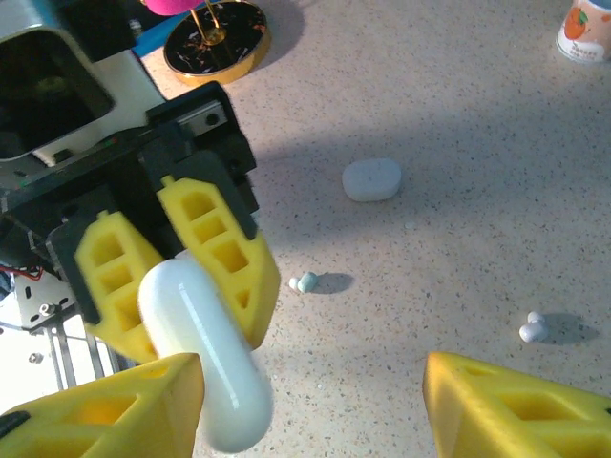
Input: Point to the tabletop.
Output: (458, 114)
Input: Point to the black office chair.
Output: I can't answer that: there isn't a black office chair in the photo.
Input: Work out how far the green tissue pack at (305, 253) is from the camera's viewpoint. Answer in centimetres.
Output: I can't find the green tissue pack in this picture.
